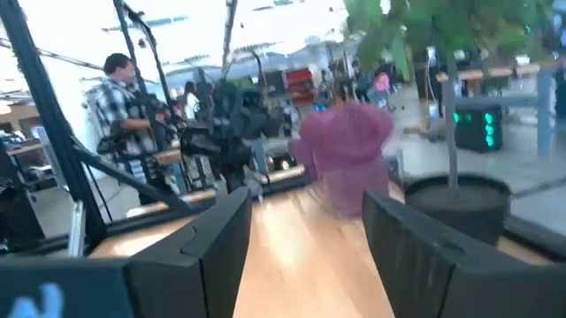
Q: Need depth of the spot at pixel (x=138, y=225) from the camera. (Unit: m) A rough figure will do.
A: 0.73 m
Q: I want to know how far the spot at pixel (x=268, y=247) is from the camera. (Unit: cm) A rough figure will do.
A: 51 cm
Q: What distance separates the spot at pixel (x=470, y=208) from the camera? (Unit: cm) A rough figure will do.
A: 33 cm
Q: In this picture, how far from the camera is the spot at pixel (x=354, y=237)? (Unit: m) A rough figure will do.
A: 0.49 m
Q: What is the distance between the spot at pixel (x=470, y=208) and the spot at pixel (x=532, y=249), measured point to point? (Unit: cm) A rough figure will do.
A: 12 cm
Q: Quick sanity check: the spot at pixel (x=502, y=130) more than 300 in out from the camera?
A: no
